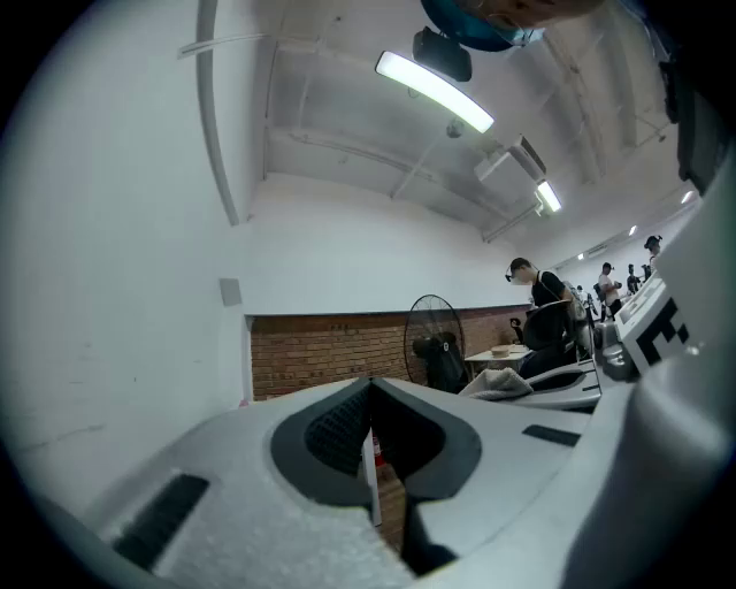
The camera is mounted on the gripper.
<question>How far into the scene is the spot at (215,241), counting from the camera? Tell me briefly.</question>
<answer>Looks like 0.94 m.</answer>
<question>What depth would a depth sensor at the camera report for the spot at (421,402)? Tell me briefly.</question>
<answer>Approximately 0.07 m.</answer>
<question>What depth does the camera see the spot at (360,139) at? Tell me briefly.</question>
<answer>Roughly 1.60 m from the viewpoint.</answer>
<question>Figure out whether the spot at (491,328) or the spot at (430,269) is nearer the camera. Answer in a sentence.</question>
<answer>The spot at (430,269) is nearer.</answer>
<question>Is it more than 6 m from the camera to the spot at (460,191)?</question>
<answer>No.</answer>
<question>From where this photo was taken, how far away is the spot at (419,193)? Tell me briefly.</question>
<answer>About 2.39 m from the camera.</answer>
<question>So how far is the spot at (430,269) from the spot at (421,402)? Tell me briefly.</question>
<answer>Close to 2.26 m.</answer>
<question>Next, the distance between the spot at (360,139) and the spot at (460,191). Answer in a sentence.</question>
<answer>The distance is about 1.75 m.</answer>
